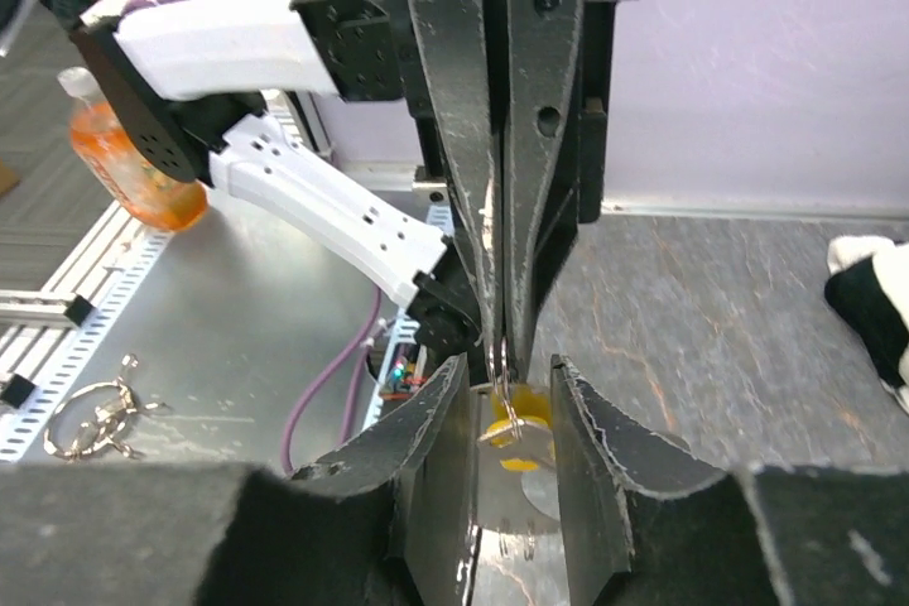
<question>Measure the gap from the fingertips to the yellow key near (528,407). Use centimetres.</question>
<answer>3.5 cm</answer>
